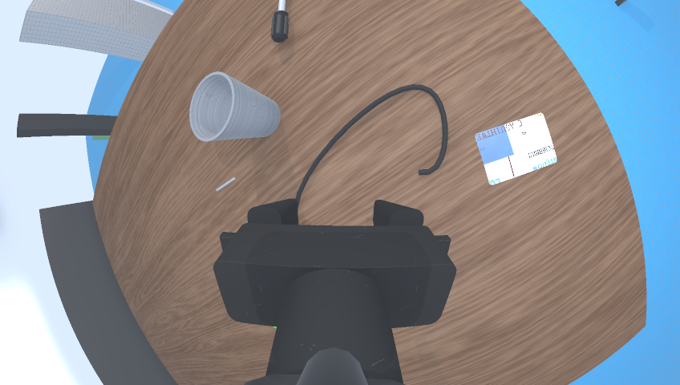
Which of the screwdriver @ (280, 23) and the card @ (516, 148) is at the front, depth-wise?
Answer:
the card
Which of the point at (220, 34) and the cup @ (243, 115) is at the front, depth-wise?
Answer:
the cup @ (243, 115)
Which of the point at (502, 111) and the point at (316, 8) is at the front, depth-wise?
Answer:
the point at (502, 111)
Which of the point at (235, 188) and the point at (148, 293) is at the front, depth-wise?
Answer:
the point at (235, 188)
